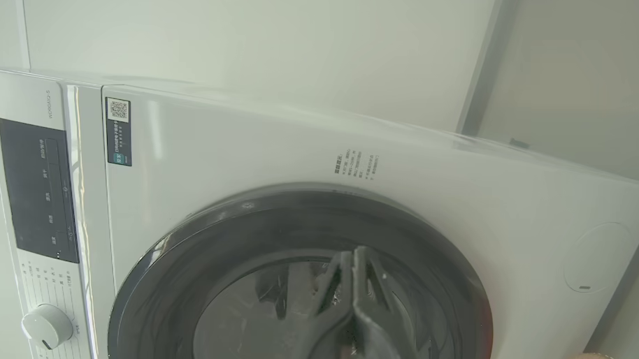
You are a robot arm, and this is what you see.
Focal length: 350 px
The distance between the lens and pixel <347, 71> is 93 centimeters.
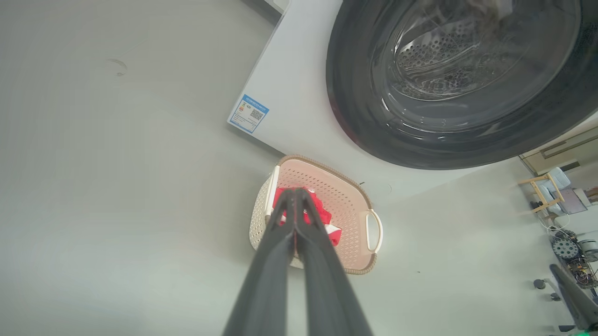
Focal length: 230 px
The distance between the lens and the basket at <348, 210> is 65 centimeters.
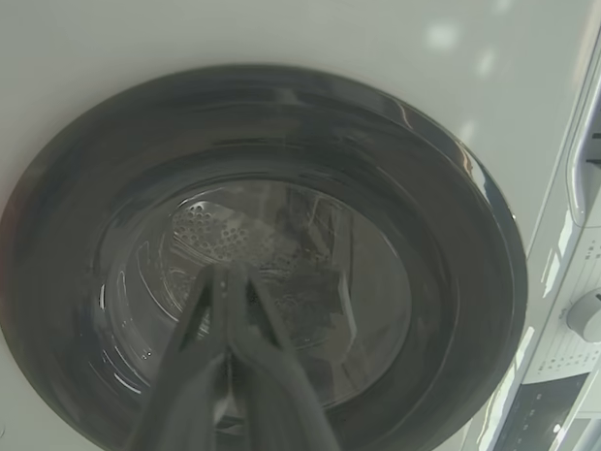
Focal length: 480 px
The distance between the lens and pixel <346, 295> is 49 centimeters.
